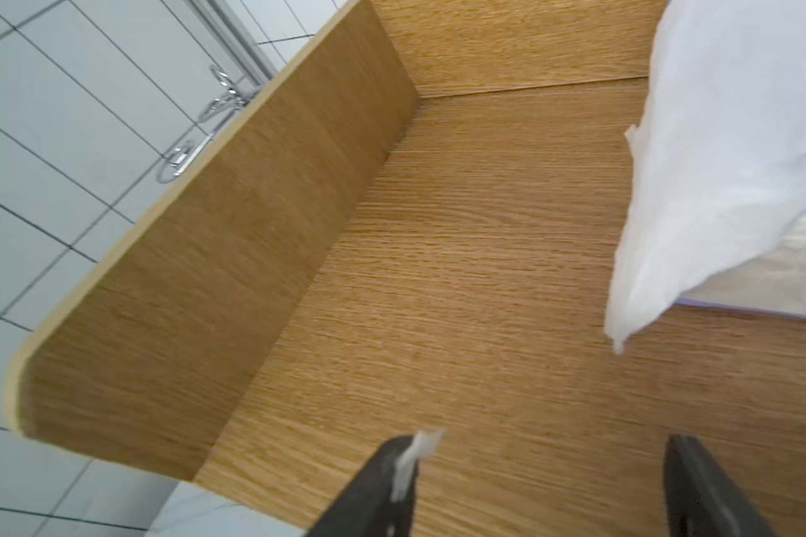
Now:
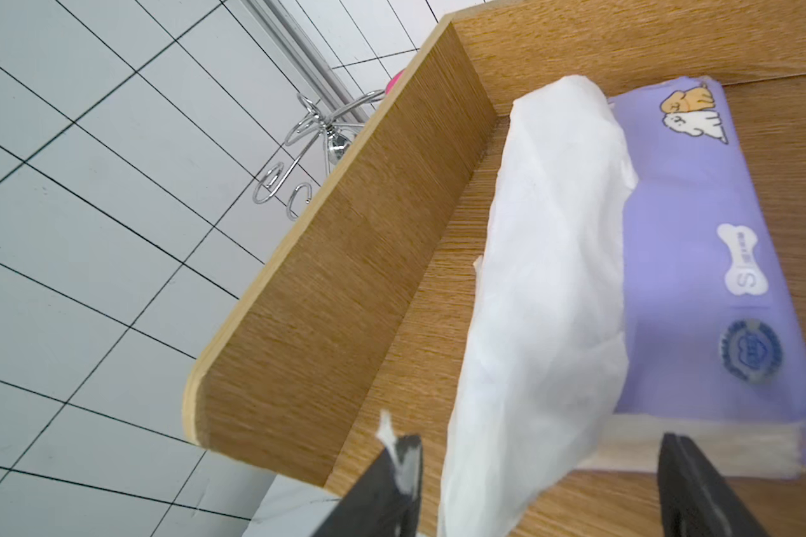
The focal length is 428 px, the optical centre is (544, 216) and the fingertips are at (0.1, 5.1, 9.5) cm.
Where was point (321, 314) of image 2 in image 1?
[193, 292]
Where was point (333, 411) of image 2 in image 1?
[206, 399]
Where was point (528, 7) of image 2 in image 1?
out of view
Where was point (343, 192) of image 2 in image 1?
[226, 162]
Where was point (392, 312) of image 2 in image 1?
[285, 295]
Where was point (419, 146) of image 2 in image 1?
[323, 120]
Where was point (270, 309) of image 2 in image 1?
[125, 284]
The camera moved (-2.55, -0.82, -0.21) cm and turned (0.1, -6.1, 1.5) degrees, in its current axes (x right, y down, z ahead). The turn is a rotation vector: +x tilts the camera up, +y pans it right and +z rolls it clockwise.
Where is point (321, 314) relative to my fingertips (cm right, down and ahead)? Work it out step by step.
Match in image 1: (193, 292)
Lens distortion: small
With the camera's turn undone = (193, 292) rotated by (-0.1, 6.1, -1.5) degrees = (265, 295)
Disparity in x = 265 − 321 = -56 px
Pixels from centre = 265 − 544 = -279 px
Depth = (focal length × move right − pixels from centre × move ahead) / disparity = (428 × (-2.55) − (-279) × (-0.21)) / (-56) = (-1091.4 − 58.59) / (-56) = -1149.99 / (-56) = 20.5 cm
Right of the camera ≈ -10.7 cm
Down from the camera ≈ 4.4 cm
From the fingertips = (right, down, depth) − fingertips = (-10.7, 4.4, 20.5) − (0.1, 5.1, 9.5) = (-10.8, -0.7, 11.0) cm
If I closed now, would that point be between the fingertips? no
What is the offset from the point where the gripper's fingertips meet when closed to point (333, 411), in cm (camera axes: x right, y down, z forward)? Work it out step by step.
Match in image 1: (206, 399)
Lens distortion: small
With the camera's turn undone = (206, 399) rotated by (-0.1, 6.1, -1.5) degrees = (279, 394)
Disparity in x = 279 − 333 = -54 px
Pixels from centre = 279 − 544 = -265 px
Depth = (focal length × move right − pixels from centre × move ahead) / disparity = (428 × (-2.55) − (-265) × (-0.21)) / (-54) = (-1091.4 − 55.65) / (-54) = -1147.05 / (-54) = 21.2 cm
Right of the camera ≈ -10.5 cm
Down from the camera ≈ 9.1 cm
From the fingertips = (right, down, depth) − fingertips = (-10.5, 9.1, 21.2) − (0.1, 5.1, 9.5) = (-10.6, 4.0, 11.7) cm
If I closed now, would that point be between the fingertips? no
